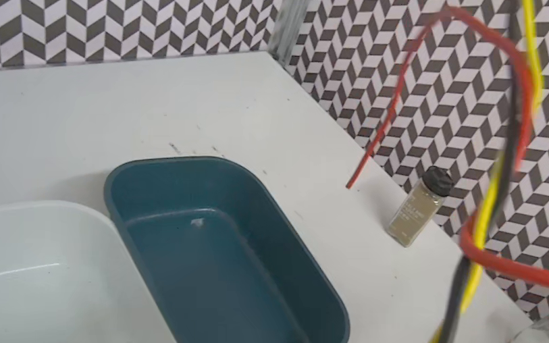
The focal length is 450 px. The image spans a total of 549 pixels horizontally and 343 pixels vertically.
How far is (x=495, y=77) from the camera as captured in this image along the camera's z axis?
0.67 meters

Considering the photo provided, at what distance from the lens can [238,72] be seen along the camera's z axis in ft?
2.81

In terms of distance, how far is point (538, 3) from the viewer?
61.5 centimetres

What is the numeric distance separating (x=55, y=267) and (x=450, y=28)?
1.998ft

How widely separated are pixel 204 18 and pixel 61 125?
11.85 inches

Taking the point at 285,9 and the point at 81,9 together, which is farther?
the point at 285,9

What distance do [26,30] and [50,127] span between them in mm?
113

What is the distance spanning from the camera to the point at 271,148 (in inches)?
28.97

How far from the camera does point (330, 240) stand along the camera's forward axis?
63.4 cm

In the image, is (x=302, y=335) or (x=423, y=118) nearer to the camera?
(x=302, y=335)

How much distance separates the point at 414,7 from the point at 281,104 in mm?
260

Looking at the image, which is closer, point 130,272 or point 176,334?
point 176,334

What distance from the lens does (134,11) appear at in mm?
709

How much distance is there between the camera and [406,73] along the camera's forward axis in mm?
769

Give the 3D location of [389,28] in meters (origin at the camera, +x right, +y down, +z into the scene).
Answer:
(0.195, -0.208, 0.780)

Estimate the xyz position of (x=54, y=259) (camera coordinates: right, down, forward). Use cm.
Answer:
(-20.0, 8.2, 44.2)

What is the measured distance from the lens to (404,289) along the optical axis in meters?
0.61
